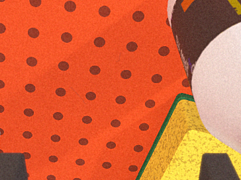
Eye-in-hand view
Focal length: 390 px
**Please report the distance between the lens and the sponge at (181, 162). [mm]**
Roughly 216 mm.

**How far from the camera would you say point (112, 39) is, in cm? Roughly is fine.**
I'd estimate 22 cm.

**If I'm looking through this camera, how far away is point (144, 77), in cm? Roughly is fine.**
I'd estimate 23 cm.

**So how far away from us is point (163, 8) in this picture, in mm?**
207 mm, roughly.

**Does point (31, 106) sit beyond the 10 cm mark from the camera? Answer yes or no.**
Yes.

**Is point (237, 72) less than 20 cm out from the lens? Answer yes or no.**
Yes.

